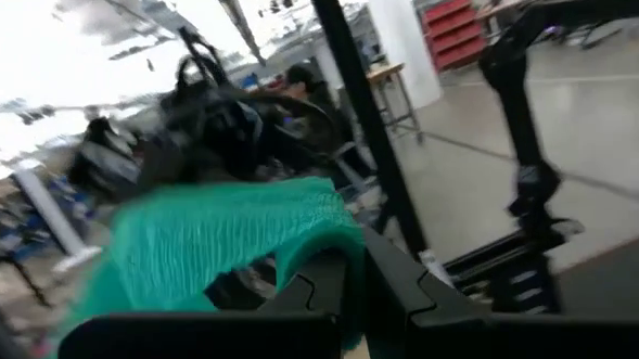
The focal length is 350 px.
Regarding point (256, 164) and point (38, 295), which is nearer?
point (256, 164)

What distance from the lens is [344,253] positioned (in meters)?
0.085

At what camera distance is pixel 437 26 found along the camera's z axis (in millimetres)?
5451

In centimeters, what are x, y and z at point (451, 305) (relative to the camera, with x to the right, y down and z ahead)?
(2.3, 2.2, 6.0)

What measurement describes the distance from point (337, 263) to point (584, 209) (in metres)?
2.630

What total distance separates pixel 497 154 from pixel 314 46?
308.1 centimetres

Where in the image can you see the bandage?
(215,240)

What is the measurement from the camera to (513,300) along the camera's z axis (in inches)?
27.84

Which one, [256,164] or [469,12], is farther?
[469,12]

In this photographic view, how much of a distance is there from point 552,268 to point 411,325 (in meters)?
0.798

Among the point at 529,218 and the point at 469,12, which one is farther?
the point at 469,12

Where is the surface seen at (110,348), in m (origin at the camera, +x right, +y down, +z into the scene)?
(-0.021, 0.017, 0.035)

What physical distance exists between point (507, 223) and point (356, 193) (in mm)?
1031

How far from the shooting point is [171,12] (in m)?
4.413

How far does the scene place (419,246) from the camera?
2.185 feet

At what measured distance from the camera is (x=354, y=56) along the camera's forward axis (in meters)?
0.572

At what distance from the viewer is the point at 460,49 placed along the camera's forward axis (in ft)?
18.330

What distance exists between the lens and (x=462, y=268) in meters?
0.736
